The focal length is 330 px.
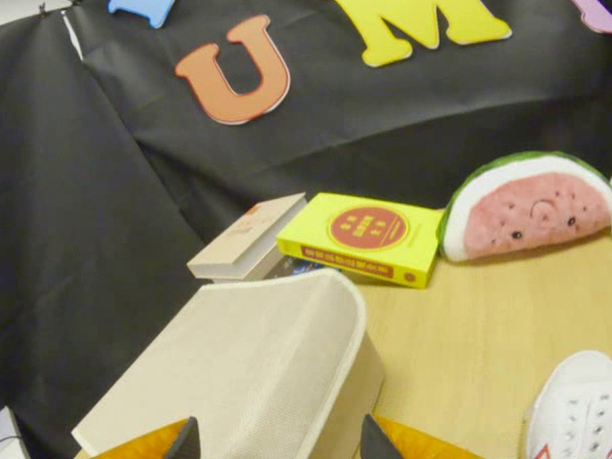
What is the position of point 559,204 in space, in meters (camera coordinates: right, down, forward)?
(0.363, -0.058, 0.370)

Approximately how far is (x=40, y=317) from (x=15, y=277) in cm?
15.6

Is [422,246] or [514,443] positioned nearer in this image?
[514,443]

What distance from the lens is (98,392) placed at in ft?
2.455

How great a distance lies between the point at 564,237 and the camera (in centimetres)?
38.6

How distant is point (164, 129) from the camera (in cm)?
99.3

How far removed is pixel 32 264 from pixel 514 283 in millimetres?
1128

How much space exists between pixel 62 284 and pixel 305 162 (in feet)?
2.651

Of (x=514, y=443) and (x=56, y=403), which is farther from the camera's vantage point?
(x=56, y=403)

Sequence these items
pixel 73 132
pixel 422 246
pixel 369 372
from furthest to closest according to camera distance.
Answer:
pixel 73 132 → pixel 422 246 → pixel 369 372

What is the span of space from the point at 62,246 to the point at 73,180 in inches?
9.52

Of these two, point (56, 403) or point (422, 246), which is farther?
point (56, 403)

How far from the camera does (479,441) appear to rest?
0.211 m

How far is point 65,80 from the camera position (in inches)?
31.93

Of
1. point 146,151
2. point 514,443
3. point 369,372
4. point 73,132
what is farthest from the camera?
point 146,151

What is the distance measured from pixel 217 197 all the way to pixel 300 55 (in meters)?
0.579

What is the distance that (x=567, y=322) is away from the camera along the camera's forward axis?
286mm

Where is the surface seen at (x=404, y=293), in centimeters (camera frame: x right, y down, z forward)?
(15.3, 10.9, 48.8)

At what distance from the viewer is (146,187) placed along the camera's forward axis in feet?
3.341

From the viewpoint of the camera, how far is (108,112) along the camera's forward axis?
950 mm

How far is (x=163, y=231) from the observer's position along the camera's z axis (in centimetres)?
103.6

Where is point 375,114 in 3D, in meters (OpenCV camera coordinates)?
(0.165, -0.318, 0.734)

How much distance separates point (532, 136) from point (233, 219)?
0.913 meters
